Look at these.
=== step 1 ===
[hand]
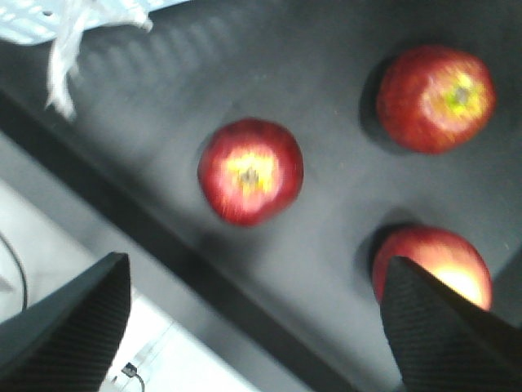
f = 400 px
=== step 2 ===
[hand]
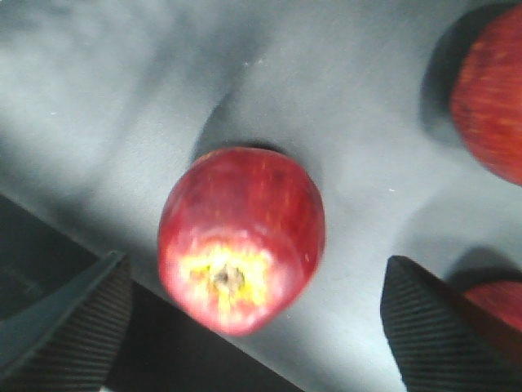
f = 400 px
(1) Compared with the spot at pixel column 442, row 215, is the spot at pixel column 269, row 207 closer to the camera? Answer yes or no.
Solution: yes
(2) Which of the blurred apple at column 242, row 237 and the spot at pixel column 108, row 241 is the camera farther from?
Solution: spot at pixel column 108, row 241
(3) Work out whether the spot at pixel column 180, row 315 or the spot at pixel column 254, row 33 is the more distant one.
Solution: spot at pixel column 180, row 315
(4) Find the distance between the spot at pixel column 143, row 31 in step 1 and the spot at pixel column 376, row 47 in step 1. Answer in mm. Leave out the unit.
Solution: 185
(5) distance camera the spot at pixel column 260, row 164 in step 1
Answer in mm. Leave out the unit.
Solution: 259
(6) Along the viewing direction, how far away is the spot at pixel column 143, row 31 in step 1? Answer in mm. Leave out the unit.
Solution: 321
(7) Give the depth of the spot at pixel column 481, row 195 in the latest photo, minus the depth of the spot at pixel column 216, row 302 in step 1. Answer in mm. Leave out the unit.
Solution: -85
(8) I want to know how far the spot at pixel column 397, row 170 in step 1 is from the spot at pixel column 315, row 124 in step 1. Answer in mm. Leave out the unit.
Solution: 78
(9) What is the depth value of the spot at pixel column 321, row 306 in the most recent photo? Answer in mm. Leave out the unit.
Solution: 241
